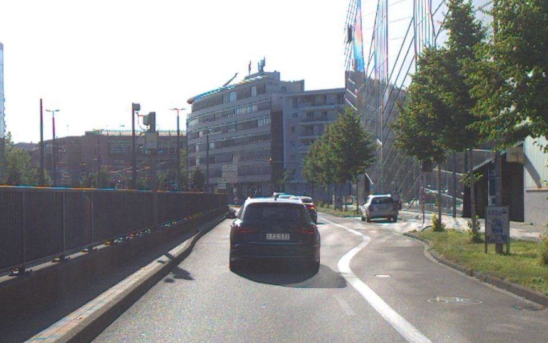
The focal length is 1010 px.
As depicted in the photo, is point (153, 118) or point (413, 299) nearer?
point (413, 299)

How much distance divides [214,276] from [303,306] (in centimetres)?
497

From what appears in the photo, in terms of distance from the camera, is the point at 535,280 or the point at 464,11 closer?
the point at 535,280

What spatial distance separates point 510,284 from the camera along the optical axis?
17121 millimetres

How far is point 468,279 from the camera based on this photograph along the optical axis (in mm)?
18669

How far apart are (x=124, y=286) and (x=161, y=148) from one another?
12.5m

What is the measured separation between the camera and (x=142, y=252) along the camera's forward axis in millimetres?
22583

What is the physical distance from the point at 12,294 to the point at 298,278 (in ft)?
27.9

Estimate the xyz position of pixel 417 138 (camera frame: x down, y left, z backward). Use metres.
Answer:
(-1.18, -5.46, -38.54)

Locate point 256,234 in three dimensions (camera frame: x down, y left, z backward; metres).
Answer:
(1.16, 0.35, -19.49)

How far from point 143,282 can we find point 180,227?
17.9 m

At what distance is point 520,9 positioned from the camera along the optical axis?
20378 millimetres

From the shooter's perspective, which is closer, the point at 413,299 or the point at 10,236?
the point at 10,236

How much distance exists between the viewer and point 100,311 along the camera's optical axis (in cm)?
1198

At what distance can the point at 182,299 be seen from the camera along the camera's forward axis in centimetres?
1462

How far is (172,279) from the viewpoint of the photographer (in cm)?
1802

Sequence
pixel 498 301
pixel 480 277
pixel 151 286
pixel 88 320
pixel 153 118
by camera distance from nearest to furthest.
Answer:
pixel 88 320
pixel 498 301
pixel 151 286
pixel 480 277
pixel 153 118

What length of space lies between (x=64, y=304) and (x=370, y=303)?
447cm

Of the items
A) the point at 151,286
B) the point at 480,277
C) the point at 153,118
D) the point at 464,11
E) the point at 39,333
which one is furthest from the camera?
the point at 464,11

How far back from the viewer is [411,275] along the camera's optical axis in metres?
19.5

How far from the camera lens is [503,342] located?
10564mm

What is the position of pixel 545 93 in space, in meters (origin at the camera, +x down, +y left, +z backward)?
(-1.42, -5.21, -19.44)

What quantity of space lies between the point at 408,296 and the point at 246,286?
2928 mm
